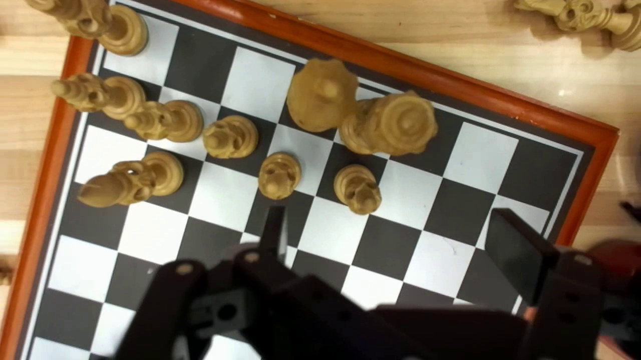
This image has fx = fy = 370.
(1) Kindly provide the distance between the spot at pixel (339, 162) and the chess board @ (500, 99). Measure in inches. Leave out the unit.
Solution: 4.6
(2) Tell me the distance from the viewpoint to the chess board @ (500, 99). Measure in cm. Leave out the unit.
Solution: 25.0
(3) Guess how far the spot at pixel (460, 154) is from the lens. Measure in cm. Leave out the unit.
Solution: 25.0
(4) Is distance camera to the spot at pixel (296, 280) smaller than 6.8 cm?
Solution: no
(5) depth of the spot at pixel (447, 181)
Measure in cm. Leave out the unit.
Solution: 25.3
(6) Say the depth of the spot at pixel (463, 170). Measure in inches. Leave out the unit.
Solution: 9.9
